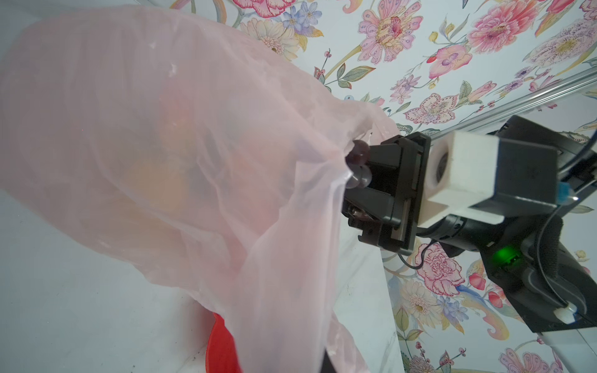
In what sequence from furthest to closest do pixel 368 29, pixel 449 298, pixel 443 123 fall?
pixel 443 123 > pixel 449 298 > pixel 368 29

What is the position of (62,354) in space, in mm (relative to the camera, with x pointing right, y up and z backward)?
(-207, -144, -185)

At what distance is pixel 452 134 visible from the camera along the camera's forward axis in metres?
0.111

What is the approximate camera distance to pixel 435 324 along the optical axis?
0.678m

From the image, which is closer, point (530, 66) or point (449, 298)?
point (530, 66)

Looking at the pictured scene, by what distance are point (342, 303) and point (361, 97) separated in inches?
21.43

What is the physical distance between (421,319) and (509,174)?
826 mm

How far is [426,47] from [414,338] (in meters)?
0.833

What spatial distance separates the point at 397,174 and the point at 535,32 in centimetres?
66.6

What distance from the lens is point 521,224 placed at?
0.589 ft

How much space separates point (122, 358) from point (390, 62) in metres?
0.710

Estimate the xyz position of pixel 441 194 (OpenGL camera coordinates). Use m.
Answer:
(0.079, -0.007, -0.114)

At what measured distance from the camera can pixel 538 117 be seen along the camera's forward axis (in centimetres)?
64.3

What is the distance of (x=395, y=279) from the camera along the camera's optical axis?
791 millimetres

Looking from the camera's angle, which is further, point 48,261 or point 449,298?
point 449,298

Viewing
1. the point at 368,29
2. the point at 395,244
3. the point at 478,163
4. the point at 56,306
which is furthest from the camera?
the point at 368,29

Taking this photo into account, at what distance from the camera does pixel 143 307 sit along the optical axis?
0.769 feet

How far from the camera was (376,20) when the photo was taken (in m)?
0.453

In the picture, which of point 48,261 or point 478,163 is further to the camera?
point 48,261

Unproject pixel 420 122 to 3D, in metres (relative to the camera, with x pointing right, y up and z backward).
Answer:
(0.451, 0.200, -0.752)

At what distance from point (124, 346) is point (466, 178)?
32.5 centimetres

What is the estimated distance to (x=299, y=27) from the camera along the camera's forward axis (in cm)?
45.1

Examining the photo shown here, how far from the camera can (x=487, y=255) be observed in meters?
0.194
